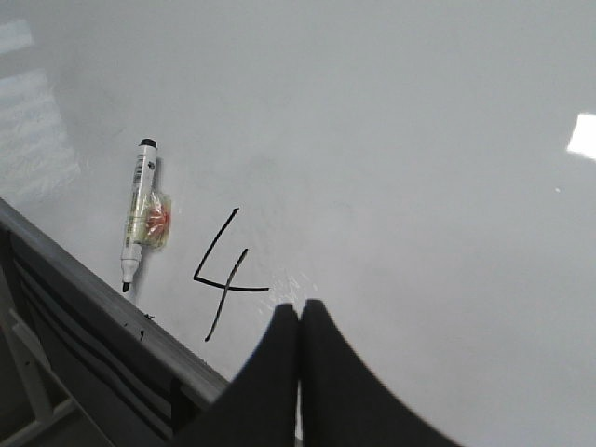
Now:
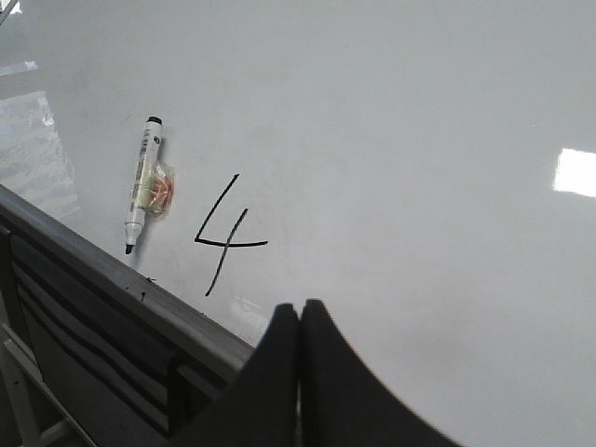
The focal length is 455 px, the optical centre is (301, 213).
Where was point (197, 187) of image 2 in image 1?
[195, 219]
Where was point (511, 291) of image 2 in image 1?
[525, 373]
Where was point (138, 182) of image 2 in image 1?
[133, 214]
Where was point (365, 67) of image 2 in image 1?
[373, 98]
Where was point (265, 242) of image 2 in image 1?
[266, 289]
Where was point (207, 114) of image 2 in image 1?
[204, 135]
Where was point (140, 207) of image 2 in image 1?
[136, 241]
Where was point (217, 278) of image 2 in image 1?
[217, 323]
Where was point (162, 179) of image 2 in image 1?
[158, 209]
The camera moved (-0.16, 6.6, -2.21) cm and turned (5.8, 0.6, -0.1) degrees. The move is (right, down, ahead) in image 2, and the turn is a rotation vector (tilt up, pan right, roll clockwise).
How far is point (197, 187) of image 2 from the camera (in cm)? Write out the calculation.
Match in image 1: (195, 219)
Lens distortion: small
With the camera's turn undone = (195, 219) rotated by (-5.8, -0.6, 0.1) degrees = (189, 265)
Disparity in y = 265 - 187 = 78 px
Pixels from centre = 265 - 213 = 52 px
Depth = (focal length * move down - pixels from centre * move ahead) / disparity = (455 * 6.6 - 52 * (-2.21)) / 78 = (3003 - (-114.92)) / 78 = 3117.92 / 78 = 40.0 cm
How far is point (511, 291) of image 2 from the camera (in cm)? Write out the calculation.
Match in image 1: (525, 373)
Lens distortion: small
With the camera's turn undone = (525, 373) rotated by (-5.8, -0.6, 0.1) degrees = (528, 426)
Disparity in y = 426 - 291 = 135 px
Pixels from centre = 426 - 213 = 213 px
Depth = (focal length * move down - pixels from centre * move ahead) / disparity = (455 * 6.6 - 213 * (-2.21)) / 135 = (3003 - (-470.73)) / 135 = 3473.73 / 135 = 25.7 cm
